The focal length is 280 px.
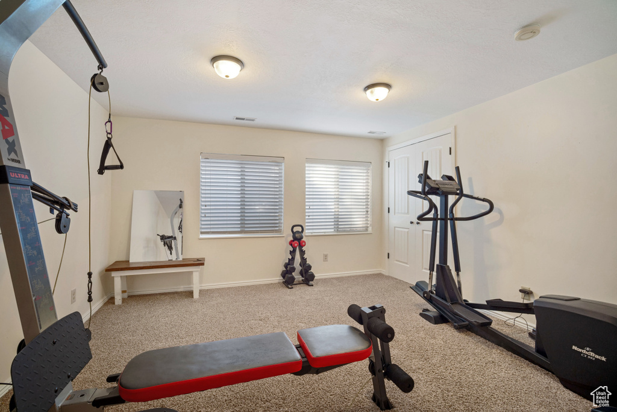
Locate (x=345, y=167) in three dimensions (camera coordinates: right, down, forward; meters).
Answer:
(0.65, -0.68, 4.86)

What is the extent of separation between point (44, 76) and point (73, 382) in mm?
2298

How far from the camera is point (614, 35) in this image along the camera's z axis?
192 cm

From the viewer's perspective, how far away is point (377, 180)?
196 inches

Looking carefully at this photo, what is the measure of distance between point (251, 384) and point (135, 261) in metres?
2.63

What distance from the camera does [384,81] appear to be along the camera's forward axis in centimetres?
268

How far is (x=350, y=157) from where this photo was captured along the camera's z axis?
4840 millimetres

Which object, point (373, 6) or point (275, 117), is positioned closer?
point (373, 6)

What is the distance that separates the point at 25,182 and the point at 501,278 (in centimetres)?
377

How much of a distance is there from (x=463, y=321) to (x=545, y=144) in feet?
5.99

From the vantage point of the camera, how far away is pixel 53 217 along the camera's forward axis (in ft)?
7.66

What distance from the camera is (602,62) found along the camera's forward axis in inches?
87.4

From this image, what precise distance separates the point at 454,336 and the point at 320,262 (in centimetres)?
239

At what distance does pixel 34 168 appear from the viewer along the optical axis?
208 centimetres

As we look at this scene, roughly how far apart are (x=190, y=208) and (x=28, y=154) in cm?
204

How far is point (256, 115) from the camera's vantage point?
369 cm

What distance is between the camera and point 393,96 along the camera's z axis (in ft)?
9.96

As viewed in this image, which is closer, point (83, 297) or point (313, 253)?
point (83, 297)

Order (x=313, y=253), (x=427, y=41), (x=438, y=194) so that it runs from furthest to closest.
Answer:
(x=313, y=253)
(x=438, y=194)
(x=427, y=41)

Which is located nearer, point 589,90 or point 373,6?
point 373,6

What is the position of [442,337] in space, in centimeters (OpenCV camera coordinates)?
(122, 120, 252)

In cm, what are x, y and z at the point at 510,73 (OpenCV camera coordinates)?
(180, -119, 247)

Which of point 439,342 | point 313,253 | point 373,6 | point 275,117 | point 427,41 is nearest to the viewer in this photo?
point 373,6
